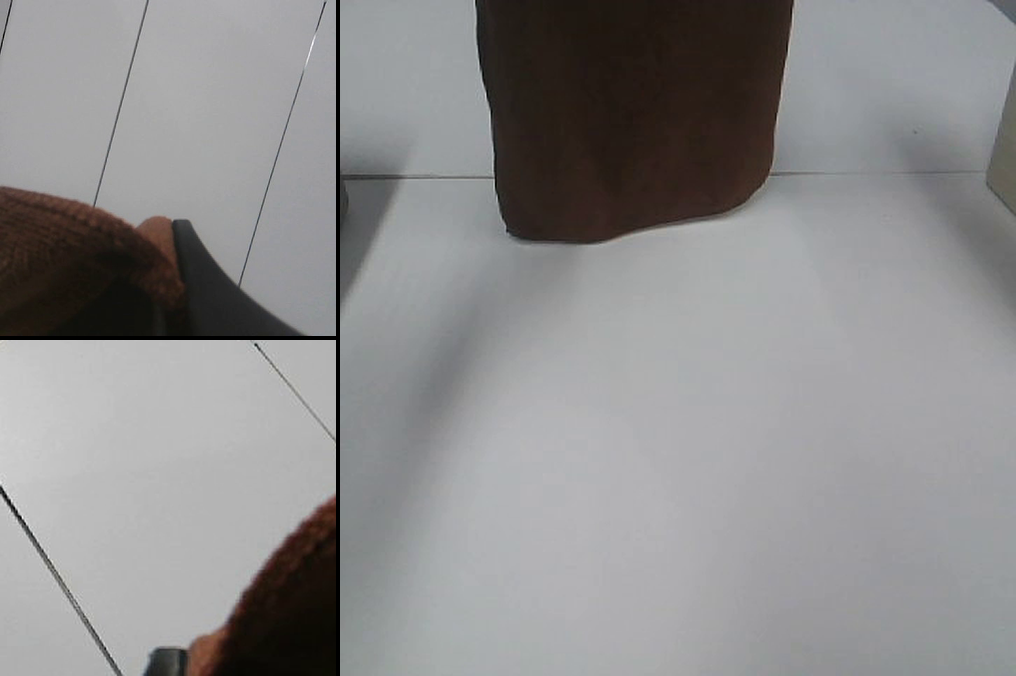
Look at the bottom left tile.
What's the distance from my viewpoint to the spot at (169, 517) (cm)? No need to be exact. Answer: 81 centimetres.
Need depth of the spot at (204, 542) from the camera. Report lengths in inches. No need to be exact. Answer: 32 inches.
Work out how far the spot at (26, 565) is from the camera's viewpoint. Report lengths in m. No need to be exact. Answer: 0.80 metres.
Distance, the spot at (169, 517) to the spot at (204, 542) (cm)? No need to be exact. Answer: 5 centimetres.
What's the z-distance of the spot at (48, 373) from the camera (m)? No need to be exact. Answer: 0.88 metres.
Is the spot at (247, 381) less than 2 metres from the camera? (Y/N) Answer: Y.
